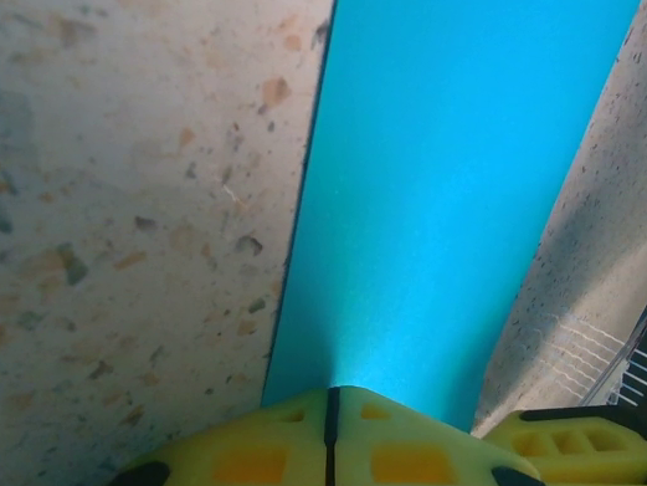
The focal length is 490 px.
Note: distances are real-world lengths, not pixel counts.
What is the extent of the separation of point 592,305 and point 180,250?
270 mm

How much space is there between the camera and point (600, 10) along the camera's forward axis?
0.351 ft

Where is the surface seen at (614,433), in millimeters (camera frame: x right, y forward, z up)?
(91, 152, -60)

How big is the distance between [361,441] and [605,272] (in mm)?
231

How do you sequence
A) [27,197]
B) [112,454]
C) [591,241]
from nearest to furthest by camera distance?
[27,197], [112,454], [591,241]

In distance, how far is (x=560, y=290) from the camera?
0.197m

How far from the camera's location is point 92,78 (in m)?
0.041

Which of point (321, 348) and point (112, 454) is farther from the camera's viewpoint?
point (321, 348)

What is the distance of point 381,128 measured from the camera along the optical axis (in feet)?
0.232

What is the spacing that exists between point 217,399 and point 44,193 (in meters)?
0.041

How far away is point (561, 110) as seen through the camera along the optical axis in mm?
116

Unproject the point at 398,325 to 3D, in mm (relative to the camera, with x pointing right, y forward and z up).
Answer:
(16, 103, -17)

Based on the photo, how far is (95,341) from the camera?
52mm

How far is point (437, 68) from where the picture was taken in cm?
7.4

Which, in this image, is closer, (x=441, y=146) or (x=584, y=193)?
(x=441, y=146)

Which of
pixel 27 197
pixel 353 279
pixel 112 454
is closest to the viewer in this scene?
pixel 27 197

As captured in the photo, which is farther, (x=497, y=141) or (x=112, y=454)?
(x=497, y=141)

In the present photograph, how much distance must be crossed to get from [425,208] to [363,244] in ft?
0.056

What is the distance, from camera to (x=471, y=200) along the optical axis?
102 mm

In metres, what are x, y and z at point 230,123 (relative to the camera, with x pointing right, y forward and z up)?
(-0.010, 0.052, 0.013)

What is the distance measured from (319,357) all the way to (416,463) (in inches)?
0.96

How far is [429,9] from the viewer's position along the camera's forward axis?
0.067 m
